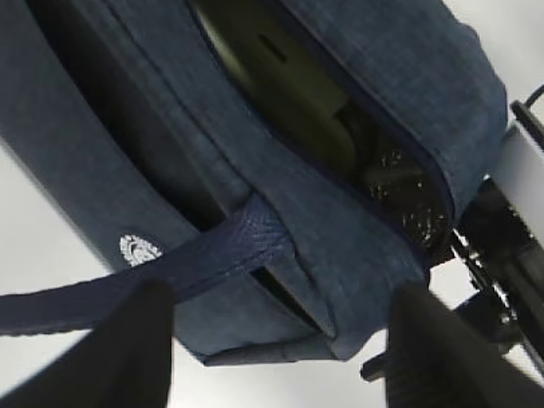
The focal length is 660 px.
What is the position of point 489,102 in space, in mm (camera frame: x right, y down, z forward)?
(72, -34, 218)

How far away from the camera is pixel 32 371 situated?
38.6 cm

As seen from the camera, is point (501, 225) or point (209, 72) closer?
point (209, 72)

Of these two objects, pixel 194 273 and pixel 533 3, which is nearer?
pixel 194 273

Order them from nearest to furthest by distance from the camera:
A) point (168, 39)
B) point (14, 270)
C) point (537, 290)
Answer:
1. point (168, 39)
2. point (537, 290)
3. point (14, 270)

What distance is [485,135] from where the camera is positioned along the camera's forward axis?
218 millimetres

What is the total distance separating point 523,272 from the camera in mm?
268

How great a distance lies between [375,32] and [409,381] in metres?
0.132

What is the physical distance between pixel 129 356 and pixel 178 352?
32.9cm

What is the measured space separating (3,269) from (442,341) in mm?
345

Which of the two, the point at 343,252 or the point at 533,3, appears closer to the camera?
the point at 343,252

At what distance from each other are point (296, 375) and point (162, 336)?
0.330 metres

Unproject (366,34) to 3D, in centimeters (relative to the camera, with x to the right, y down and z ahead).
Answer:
(3.0, -5.5, 21.0)

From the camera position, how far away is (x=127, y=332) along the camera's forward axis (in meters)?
0.096

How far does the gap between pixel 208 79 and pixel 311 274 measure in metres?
0.064

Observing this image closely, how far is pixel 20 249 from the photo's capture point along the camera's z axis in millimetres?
394

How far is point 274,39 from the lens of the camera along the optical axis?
0.219m

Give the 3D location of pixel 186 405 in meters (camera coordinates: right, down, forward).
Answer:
(-0.051, 0.122, 0.408)

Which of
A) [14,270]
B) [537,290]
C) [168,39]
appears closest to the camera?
[168,39]

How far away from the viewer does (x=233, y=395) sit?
0.417 metres

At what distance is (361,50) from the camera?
209 millimetres

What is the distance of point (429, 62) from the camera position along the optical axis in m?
0.214
